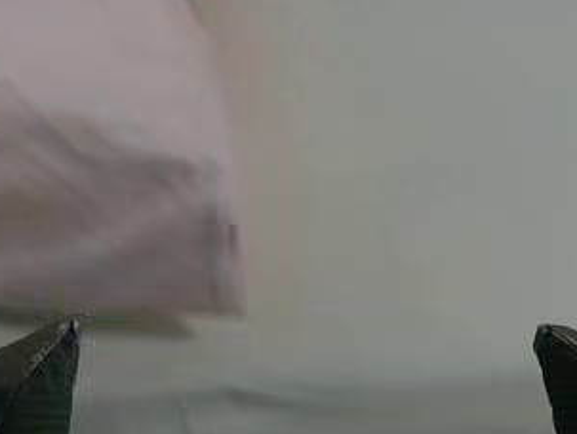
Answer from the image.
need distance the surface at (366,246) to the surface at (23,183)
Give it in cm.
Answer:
13.8 centimeters
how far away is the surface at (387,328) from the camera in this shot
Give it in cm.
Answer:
28.3 centimeters
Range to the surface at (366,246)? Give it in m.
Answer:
0.292 meters
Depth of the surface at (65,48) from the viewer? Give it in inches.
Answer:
8.0 inches
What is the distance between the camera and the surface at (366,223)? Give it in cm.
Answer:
29.5 centimeters
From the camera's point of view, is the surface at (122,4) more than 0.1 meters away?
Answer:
yes
